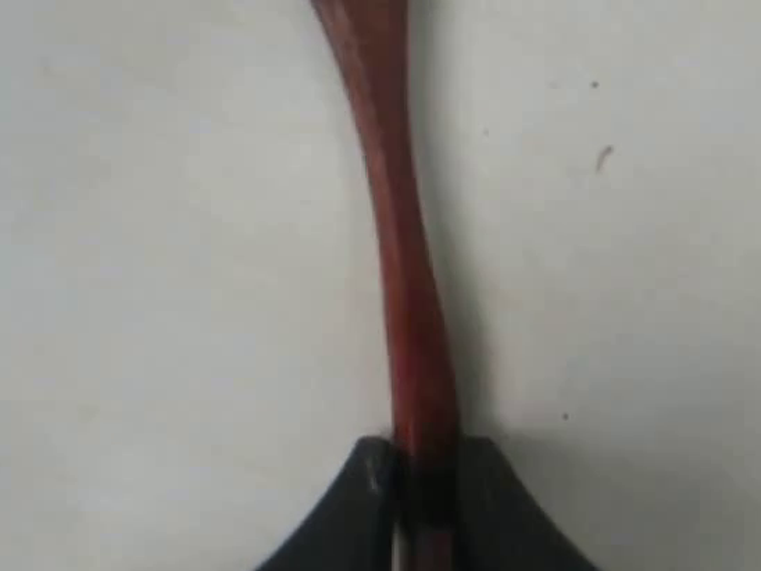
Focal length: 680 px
- In the tool frame, what is the left/right and up/down move toward the reddish-brown spoon at [367, 31]?
- Left by 8 mm and up by 74 mm.
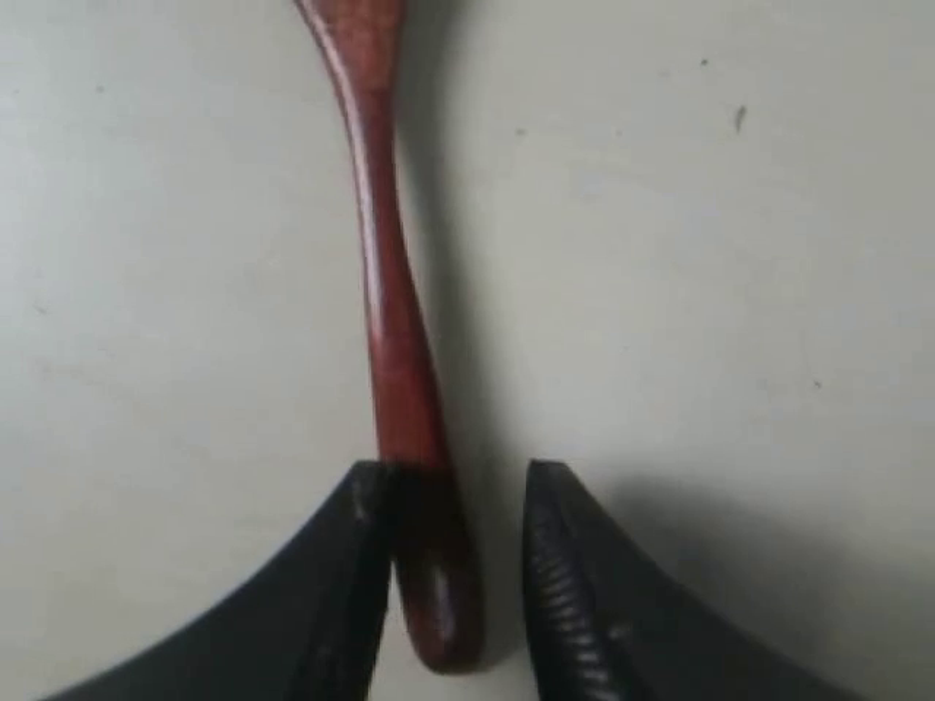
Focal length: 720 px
- In the tool frame, what is the left/right and up/down move toward the reddish-brown spoon at [355, 32]?
- Left by 18 mm and up by 75 mm.
